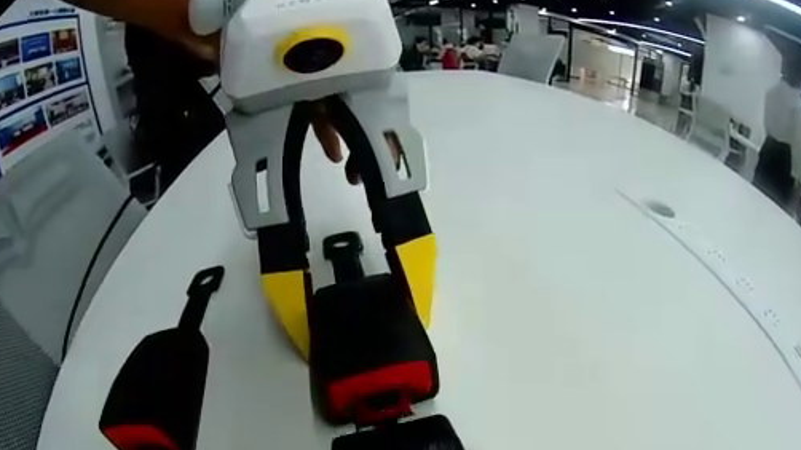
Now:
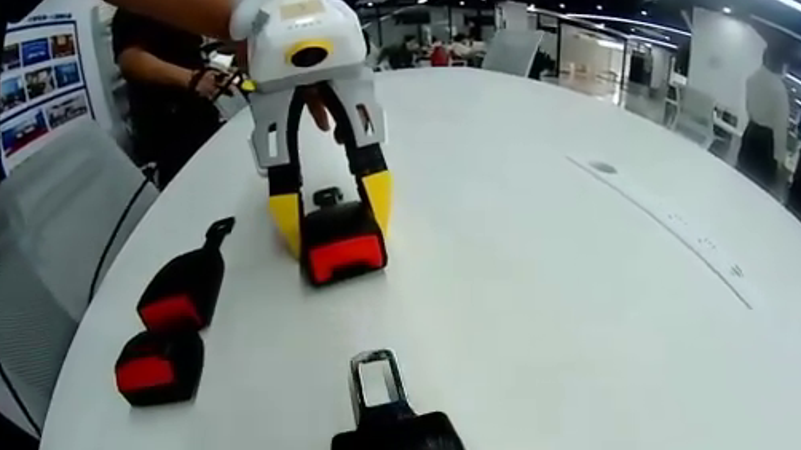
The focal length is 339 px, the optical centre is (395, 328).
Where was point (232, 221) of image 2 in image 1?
[220, 271]
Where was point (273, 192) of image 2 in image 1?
[266, 267]
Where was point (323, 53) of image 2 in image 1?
[335, 49]
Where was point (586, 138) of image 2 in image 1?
[628, 163]
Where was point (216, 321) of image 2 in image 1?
[201, 443]
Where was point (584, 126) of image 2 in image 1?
[622, 147]
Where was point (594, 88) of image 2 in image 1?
[603, 94]
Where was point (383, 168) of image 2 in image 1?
[426, 231]
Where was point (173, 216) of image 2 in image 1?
[155, 249]
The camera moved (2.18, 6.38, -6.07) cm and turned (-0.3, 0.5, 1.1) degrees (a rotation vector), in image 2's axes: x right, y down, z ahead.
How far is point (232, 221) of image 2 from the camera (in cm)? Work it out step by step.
Same point in image 1: (220, 271)
Lens distortion: too large to triangulate
Estimated depth ≈ 29.7 cm
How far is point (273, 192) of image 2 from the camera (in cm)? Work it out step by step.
Same point in image 1: (266, 267)
Lens distortion: too large to triangulate
Estimated depth ≈ 21.1 cm
